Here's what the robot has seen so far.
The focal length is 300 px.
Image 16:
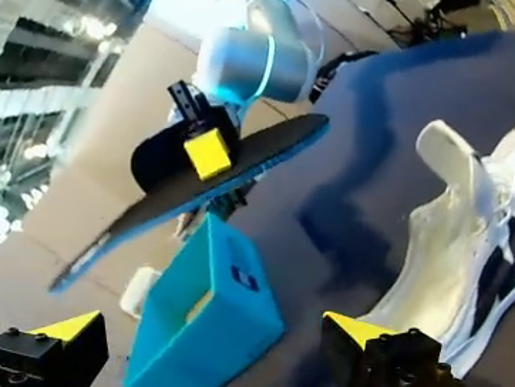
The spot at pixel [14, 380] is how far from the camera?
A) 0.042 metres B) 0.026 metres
A)
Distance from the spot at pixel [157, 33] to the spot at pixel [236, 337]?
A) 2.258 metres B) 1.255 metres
A)
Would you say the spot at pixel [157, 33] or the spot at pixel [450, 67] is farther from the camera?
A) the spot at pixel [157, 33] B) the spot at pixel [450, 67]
A)
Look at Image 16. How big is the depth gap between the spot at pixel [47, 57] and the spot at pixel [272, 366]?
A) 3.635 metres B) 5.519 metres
A)
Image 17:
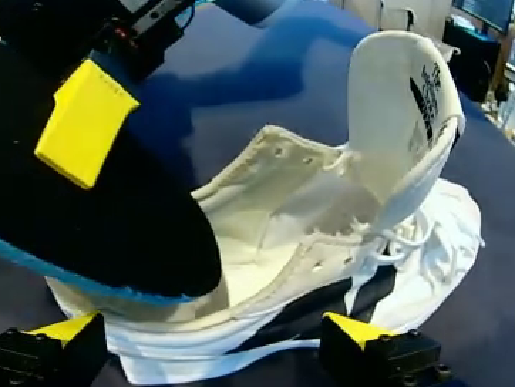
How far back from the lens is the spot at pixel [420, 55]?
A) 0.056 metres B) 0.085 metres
B)
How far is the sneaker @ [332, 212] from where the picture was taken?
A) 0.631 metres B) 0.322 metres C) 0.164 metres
C)
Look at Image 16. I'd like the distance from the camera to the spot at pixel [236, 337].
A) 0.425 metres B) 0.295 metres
A)
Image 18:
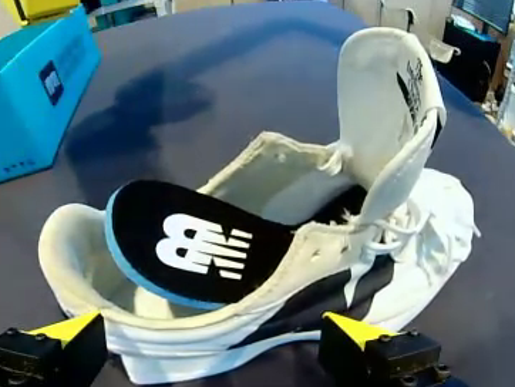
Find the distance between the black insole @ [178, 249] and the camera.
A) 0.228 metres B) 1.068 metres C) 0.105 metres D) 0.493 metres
C)
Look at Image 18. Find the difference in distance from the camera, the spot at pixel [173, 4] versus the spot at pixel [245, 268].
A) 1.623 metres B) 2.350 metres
A)
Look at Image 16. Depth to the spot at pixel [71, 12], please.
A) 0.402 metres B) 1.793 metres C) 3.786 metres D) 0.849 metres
C)
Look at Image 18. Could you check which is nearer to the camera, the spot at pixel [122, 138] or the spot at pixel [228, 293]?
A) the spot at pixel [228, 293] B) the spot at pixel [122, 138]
A)
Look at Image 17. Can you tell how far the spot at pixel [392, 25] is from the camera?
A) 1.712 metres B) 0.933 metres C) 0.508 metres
A)
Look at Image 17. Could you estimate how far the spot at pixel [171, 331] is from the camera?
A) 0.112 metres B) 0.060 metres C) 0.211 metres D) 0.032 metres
A)
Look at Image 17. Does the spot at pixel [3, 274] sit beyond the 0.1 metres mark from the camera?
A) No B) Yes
B)
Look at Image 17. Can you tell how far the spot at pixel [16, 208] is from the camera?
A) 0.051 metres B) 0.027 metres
A)
